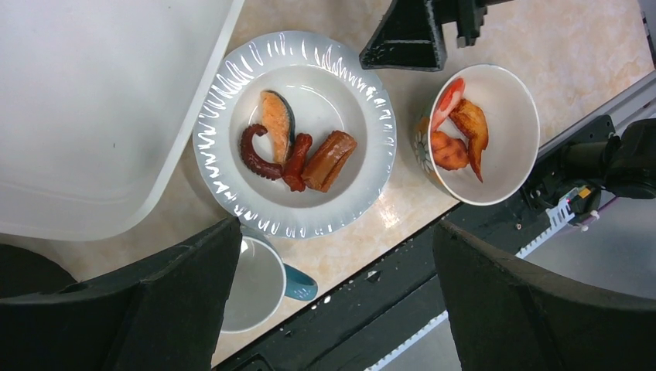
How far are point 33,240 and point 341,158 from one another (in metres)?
0.305

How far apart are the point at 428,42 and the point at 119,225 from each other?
27.9 cm

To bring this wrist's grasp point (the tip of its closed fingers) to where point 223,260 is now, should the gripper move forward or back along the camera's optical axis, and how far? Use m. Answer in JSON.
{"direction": "back", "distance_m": 0.021}

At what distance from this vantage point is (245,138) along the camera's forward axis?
339mm

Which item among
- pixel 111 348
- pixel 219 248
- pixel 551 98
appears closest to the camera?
pixel 111 348

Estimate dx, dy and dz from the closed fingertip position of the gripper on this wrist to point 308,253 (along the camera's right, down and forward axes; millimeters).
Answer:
(-30, 61, 244)

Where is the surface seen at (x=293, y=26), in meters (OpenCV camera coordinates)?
(-0.044, -0.175, 0.365)

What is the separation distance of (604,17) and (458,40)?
42.9 cm

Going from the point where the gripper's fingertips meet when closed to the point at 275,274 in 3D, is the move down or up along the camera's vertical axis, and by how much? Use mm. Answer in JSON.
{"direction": "down", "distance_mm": 56}

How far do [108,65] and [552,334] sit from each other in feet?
1.264

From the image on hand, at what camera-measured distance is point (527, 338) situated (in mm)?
76

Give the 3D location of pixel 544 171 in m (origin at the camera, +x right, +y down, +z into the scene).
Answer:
(0.304, -0.020, 0.478)

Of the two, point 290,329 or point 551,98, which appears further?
point 551,98

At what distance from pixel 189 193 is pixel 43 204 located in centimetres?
11.7

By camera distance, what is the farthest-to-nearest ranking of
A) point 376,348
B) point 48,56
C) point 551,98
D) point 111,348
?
point 551,98 → point 376,348 → point 48,56 → point 111,348

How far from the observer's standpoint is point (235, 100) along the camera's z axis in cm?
32.3

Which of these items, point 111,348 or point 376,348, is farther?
point 376,348

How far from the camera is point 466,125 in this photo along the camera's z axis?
413mm

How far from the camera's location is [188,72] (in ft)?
1.097

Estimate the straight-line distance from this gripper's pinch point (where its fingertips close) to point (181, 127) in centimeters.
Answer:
18.1

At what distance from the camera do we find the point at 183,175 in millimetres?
345

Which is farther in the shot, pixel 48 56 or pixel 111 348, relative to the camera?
pixel 48 56

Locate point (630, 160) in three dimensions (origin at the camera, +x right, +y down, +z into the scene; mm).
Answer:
(340, -29, 379)

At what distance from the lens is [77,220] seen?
25.7 cm

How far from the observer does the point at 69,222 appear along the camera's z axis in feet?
0.828

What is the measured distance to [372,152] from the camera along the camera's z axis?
368mm

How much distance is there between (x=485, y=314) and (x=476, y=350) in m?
0.015
